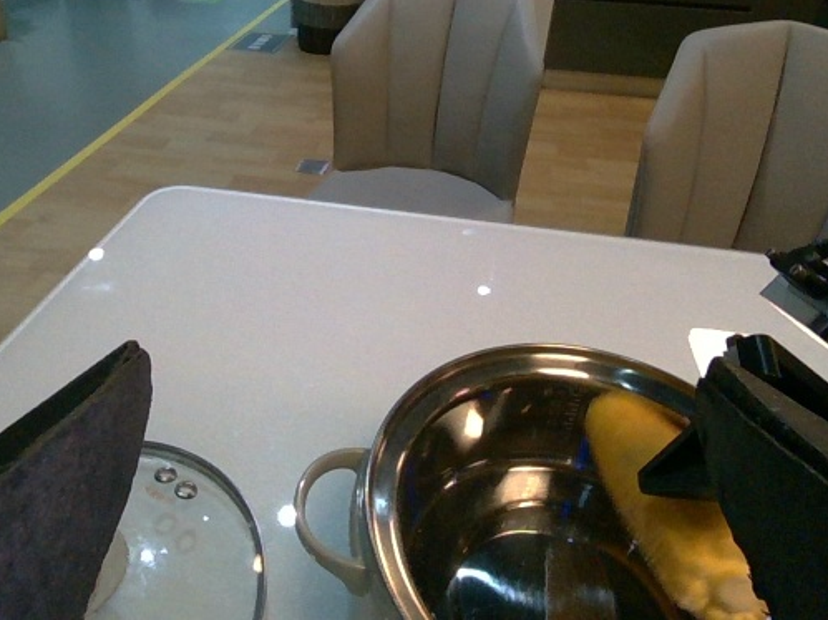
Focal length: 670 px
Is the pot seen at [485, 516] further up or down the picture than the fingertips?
down

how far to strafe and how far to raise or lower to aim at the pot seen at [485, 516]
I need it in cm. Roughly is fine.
7 to the right, 29 down

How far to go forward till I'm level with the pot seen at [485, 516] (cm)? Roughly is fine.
19

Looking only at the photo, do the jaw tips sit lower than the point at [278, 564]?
no

